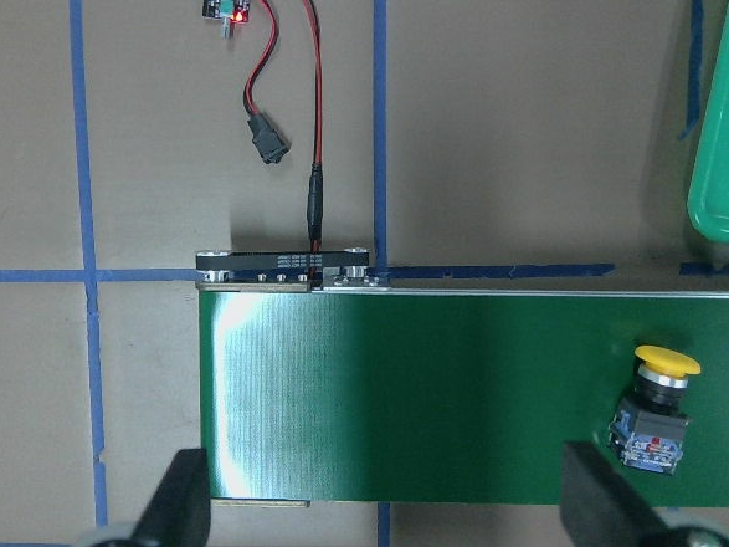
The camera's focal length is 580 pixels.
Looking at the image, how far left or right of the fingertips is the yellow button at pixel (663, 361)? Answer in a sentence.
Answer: The left/right gap between the gripper fingers and the yellow button at pixel (663, 361) measures 20.1 cm to the right.
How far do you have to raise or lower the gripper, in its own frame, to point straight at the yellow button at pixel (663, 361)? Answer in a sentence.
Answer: The up/down offset of the yellow button at pixel (663, 361) from the tool axis, in the gripper's own frame, is 3.9 cm down.
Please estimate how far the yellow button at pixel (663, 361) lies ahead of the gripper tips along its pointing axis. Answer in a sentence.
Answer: The forward offset of the yellow button at pixel (663, 361) from the gripper's fingertips along the approach axis is 21.5 cm.
